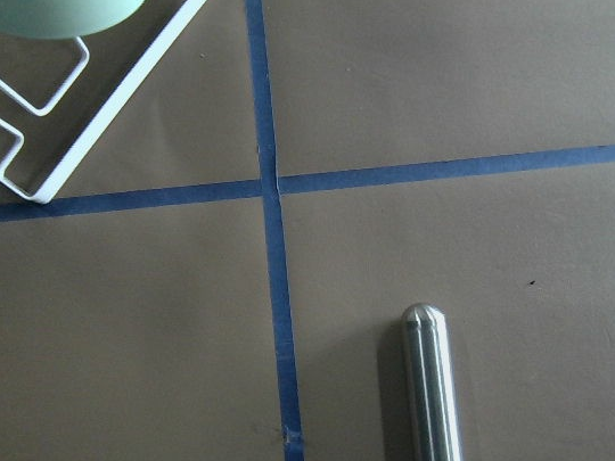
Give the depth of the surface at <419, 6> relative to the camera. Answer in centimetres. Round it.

Depth: 31 cm.

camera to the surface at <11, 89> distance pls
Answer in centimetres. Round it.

Maybe 30 cm.

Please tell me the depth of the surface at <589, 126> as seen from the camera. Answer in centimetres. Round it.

Depth: 30 cm.

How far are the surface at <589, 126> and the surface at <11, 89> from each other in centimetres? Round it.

32 cm

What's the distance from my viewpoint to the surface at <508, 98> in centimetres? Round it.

The surface at <508, 98> sits about 30 cm away.

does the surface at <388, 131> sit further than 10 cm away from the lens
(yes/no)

Yes

